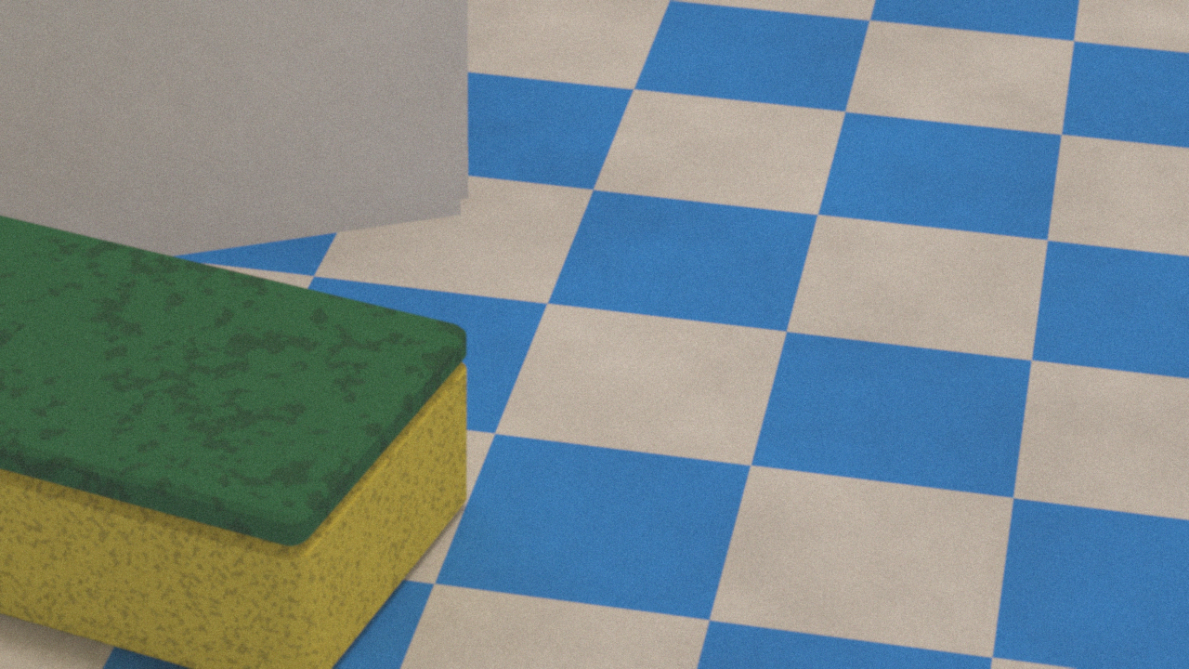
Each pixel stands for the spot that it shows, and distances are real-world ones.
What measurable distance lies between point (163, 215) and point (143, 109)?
0.080 ft

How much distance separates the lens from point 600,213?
63.5cm

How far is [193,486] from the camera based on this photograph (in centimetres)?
48.1

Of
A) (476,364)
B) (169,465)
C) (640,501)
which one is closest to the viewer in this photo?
(169,465)

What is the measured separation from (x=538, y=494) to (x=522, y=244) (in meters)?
0.090

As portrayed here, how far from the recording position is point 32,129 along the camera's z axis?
59.2cm

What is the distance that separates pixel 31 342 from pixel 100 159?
0.091 meters

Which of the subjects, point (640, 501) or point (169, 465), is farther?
point (640, 501)

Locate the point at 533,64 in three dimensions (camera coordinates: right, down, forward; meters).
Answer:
(-0.014, -0.062, 0.694)

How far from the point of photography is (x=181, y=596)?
0.491 meters

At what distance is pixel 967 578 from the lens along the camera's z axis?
0.527 metres

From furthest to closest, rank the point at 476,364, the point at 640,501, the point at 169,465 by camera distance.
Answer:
1. the point at 476,364
2. the point at 640,501
3. the point at 169,465

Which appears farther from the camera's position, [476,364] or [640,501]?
[476,364]

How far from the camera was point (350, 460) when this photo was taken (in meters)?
0.489

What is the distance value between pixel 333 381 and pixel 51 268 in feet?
0.209

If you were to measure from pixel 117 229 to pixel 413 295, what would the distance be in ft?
0.202

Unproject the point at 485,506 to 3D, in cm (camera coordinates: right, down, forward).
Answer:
(-2.0, 3.1, 54.3)

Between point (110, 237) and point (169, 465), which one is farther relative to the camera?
point (110, 237)

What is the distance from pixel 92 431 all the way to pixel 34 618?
36 mm

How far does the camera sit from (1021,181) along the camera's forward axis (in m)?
0.651

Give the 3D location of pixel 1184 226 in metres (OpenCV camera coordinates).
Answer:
(0.124, -0.023, 0.636)

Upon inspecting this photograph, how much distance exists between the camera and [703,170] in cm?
65.2

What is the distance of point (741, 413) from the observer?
571mm
